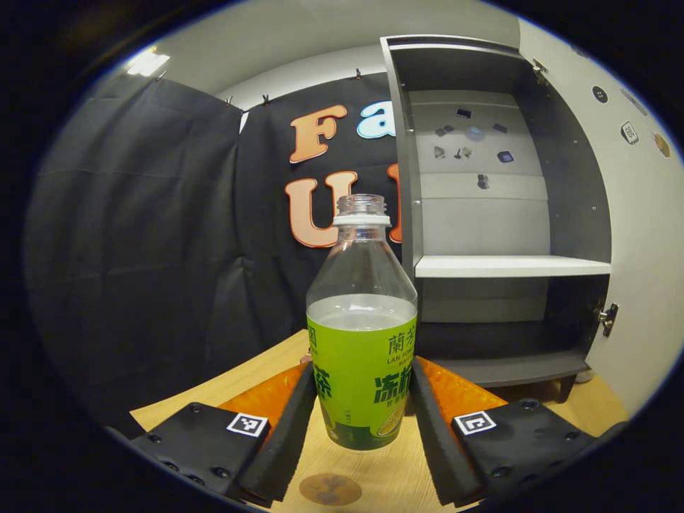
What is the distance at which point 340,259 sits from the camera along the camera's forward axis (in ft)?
0.378

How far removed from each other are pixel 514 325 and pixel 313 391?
1.735 feet

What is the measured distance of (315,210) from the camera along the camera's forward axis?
845mm

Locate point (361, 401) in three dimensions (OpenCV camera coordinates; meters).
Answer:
(0.009, 0.090, 0.101)

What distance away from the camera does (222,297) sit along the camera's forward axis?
0.839 m

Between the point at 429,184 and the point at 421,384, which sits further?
the point at 429,184

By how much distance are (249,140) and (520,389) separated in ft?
4.740

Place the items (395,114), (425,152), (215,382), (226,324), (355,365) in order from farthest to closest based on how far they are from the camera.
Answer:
(226,324)
(425,152)
(215,382)
(395,114)
(355,365)

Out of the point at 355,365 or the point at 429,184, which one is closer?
the point at 355,365

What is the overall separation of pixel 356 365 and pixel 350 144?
0.870 meters

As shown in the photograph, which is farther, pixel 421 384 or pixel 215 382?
pixel 215 382

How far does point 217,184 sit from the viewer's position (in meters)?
0.853

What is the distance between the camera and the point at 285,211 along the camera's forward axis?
90.0 cm

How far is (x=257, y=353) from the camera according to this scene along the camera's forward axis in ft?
3.047

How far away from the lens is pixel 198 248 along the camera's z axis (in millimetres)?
767

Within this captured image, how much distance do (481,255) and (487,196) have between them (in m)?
0.176

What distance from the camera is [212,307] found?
790mm

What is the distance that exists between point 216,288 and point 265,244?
304 mm

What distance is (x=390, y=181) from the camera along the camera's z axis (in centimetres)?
73.6

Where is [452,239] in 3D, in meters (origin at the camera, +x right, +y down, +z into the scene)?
(0.277, -0.051, 0.526)

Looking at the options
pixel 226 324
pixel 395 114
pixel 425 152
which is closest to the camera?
pixel 395 114

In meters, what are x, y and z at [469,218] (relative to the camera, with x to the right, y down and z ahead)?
(0.318, -0.111, 0.503)

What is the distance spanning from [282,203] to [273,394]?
2.931 ft
